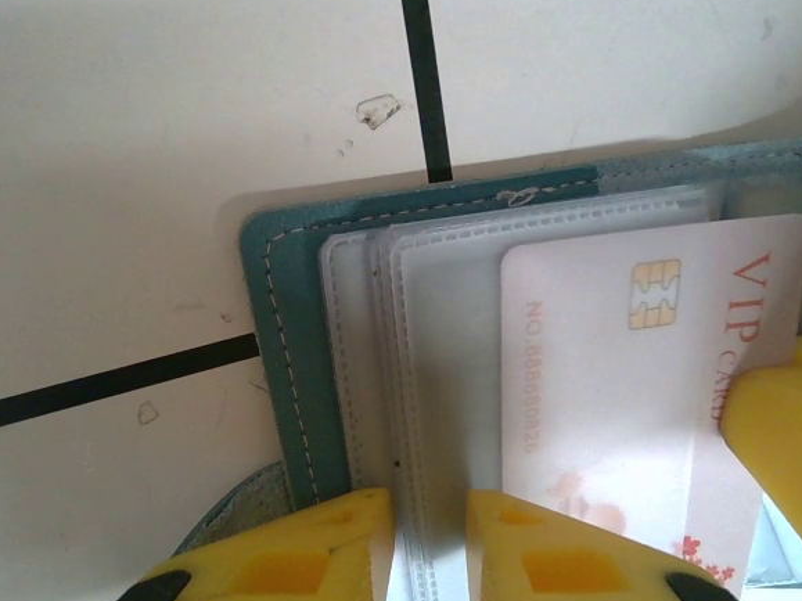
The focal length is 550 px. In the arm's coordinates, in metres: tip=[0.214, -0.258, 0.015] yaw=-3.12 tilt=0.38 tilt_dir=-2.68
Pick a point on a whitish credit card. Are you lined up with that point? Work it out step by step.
Whitish credit card: pixel (614, 381)
Going straight down, the gripper lands at: (425, 514)
Error right in the picture ≈ 0.031 m
Error up in the picture ≈ 0.022 m
Picture right, in the arm's axes = (cos(yaw), sin(yaw)) = (cos(-3.12), sin(-3.12)) = (-1.000, -0.022)
Picture up, in the arm's axes = (-sin(yaw), cos(yaw)) = (0.022, -1.000)
Move = error right * picture right + error up * picture up = 0.031 * (-1.000, -0.022) + 0.022 * (0.022, -1.000) = (-0.031, -0.023) m
Target = tip + move = (0.214, -0.258) + (-0.031, -0.023) = (0.183, -0.281) m
Length of the move = sqrt((-0.031)^2 + (-0.023)^2) = 0.039 m
Lined up (within 0.02 m)? 0.039 >= 0.02, so no
